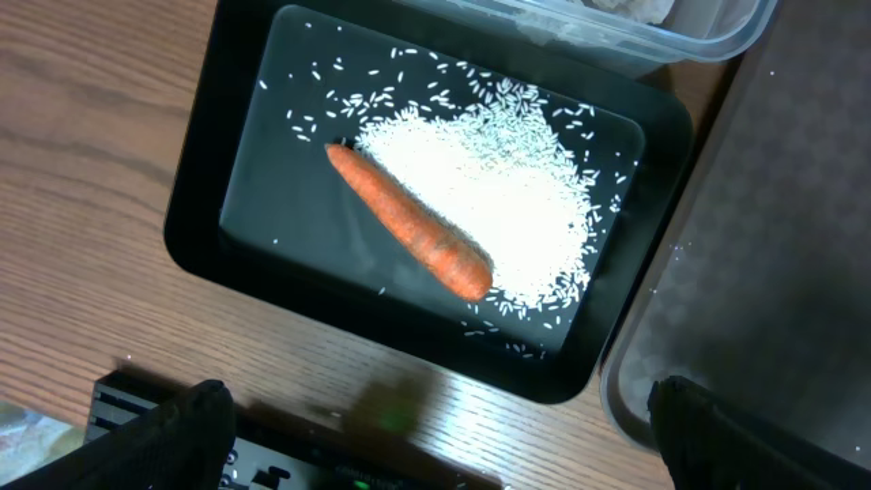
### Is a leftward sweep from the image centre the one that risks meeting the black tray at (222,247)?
Yes.

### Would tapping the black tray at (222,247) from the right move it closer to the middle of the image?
No.

